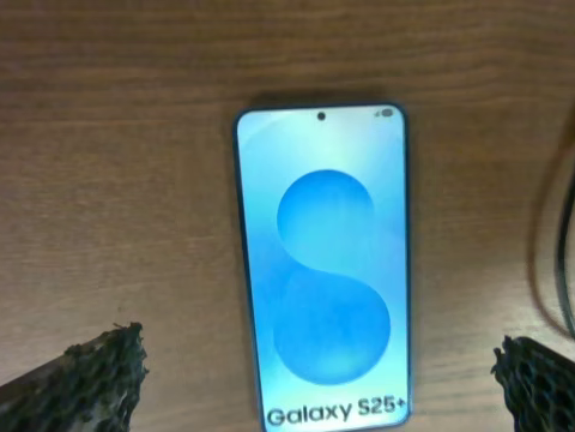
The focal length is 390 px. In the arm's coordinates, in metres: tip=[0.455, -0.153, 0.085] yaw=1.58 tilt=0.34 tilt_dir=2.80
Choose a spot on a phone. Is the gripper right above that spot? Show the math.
Phone: at (321, 155)
Spot straight below the gripper: (305, 267)
Offset right in the picture: about 0.007 m
Offset up in the picture: about 0.050 m
Picture right, in the arm's axes = (cos(yaw), sin(yaw)) = (cos(1.58), sin(1.58)) = (-0.009, 1.000)
Picture up, in the arm's axes = (-sin(yaw), cos(yaw)) = (-1.000, -0.009)
Move = offset right * picture right + offset up * picture up = 0.007 * (-0.009, 1.000) + 0.050 * (-1.000, -0.009) = (-0.050, 0.007) m
Goal = tip + move = (0.455, -0.153) + (-0.050, 0.007) = (0.405, -0.146) m
Distance to move = sqrt((-0.050)^2 + 0.007^2) = 0.050 m
Lined up (within 0.02 m)? 0.050 >= 0.02, so no
